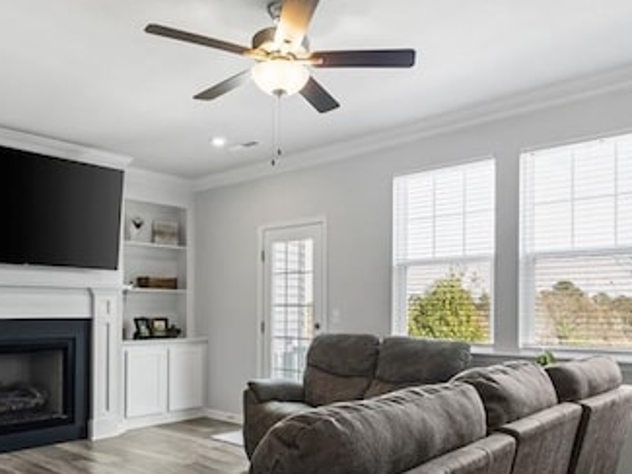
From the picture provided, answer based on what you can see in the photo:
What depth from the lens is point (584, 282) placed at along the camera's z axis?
13.0ft

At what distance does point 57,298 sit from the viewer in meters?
5.19

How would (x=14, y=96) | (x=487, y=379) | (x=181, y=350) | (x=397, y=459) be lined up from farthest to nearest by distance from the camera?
(x=181, y=350), (x=14, y=96), (x=487, y=379), (x=397, y=459)

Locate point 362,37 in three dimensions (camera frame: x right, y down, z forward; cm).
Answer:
(25, -107, 334)

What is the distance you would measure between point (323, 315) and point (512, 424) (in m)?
3.84

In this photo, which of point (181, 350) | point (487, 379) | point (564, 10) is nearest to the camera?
point (487, 379)

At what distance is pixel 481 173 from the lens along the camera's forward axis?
4.59 meters

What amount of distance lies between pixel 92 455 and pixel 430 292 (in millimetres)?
3121

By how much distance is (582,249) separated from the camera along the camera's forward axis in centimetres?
398

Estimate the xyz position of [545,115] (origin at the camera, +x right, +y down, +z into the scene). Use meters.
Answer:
(1.60, -0.83, 4.24)

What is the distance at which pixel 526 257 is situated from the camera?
4225mm

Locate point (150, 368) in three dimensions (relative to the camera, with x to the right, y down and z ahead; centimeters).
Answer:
(-173, 138, 587)

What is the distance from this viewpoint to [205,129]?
16.3ft

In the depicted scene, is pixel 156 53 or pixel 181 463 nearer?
pixel 156 53

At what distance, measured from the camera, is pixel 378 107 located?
14.8 feet

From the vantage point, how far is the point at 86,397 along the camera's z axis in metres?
5.27

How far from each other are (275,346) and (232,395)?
820 millimetres

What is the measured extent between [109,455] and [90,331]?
1.29 meters

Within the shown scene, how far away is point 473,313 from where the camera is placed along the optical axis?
4.48 meters

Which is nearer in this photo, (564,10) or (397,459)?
(397,459)

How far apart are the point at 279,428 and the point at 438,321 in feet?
12.2

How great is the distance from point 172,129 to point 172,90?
87 centimetres

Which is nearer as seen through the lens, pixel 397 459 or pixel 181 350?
pixel 397 459
